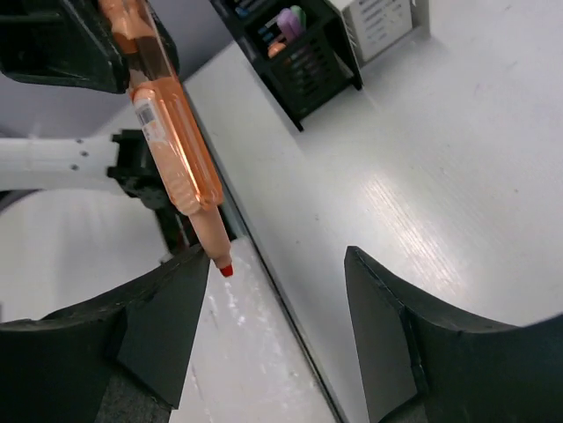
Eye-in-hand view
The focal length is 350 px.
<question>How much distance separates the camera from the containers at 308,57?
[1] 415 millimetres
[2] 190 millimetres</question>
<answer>1</answer>
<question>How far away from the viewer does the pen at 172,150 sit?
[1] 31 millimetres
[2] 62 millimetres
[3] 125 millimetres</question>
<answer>3</answer>
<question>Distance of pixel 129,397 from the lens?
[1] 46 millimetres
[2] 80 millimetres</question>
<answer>2</answer>
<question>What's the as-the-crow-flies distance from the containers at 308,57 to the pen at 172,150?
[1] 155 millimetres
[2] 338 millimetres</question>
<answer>2</answer>
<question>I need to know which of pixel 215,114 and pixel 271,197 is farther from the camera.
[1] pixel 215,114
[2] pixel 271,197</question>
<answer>1</answer>
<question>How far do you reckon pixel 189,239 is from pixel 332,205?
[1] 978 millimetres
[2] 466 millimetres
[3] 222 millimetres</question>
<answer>3</answer>
